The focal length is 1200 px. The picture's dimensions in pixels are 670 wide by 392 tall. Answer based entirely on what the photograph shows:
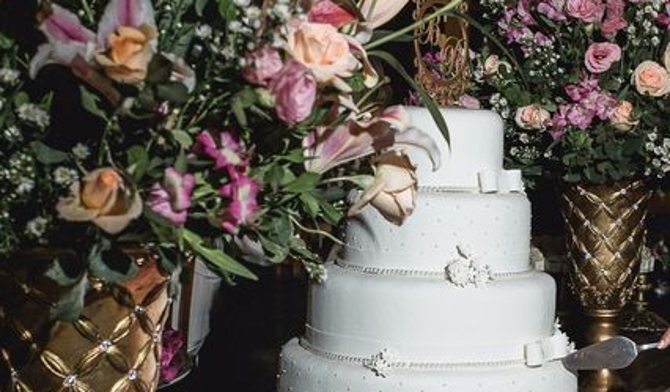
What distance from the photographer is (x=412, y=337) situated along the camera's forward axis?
2101mm

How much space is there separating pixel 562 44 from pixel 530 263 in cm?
67

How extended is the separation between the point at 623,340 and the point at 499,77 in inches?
39.5

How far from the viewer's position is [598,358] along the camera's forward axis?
6.61 feet

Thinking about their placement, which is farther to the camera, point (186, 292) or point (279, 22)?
point (186, 292)

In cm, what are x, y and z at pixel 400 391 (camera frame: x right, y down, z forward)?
(11, 33, 205)

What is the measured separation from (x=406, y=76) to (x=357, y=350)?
2.68ft

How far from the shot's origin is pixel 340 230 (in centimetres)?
237

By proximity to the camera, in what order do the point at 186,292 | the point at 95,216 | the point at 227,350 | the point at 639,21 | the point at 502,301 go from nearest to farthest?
the point at 95,216 < the point at 502,301 < the point at 639,21 < the point at 186,292 < the point at 227,350

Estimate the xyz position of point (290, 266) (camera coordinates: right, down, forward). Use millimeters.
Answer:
(-164, 264, 4500)

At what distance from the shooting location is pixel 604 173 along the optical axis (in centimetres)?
273

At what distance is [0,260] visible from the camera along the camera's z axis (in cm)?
147

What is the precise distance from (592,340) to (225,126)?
166 centimetres

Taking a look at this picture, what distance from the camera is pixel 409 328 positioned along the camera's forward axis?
2.10 meters

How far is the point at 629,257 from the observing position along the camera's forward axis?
281 cm

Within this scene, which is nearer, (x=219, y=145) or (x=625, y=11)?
(x=219, y=145)

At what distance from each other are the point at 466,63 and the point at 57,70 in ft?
4.58

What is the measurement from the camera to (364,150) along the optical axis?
4.88 feet

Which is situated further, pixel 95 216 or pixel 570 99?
pixel 570 99

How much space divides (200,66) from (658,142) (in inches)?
63.3

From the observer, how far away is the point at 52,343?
4.87 feet

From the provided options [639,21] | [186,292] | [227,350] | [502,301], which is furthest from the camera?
[227,350]

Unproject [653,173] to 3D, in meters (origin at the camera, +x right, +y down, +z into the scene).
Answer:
(0.75, -0.05, 2.75)
